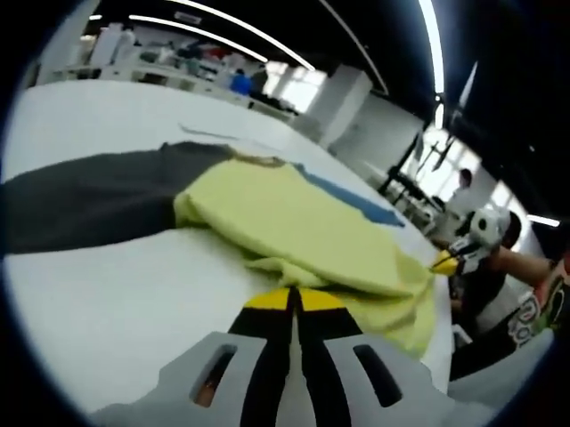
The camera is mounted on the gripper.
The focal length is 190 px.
Question: Could you estimate how far the spot at (221, 195) is from the camera?
Answer: approx. 0.175 m

Question: I need to know which is nearer the camera, the spot at (213, 93) or the spot at (425, 310).
Answer: the spot at (425, 310)

Question: How far away from the viewer does the spot at (249, 65) sit?
Answer: approx. 4.758 m

Question: Camera-to-spot at (141, 280) range?
Answer: approx. 0.080 m

Question: Find the depth of the spot at (269, 101).
Answer: approx. 2.421 m

Question: In this photo, does the spot at (394, 308) lie less than 0.07 m from the point the shot was taken from? True or false?
Answer: false

